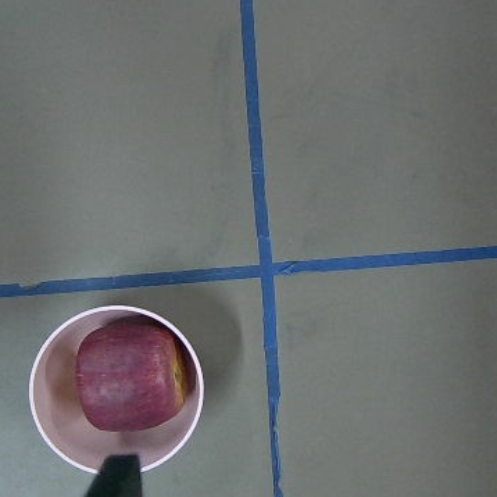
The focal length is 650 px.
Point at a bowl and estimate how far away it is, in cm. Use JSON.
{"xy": [83, 446], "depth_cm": 47.1}
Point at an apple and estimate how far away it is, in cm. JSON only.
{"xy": [131, 360], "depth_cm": 43.4}
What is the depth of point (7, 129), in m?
0.487
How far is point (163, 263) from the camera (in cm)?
50.0
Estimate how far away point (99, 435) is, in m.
0.482
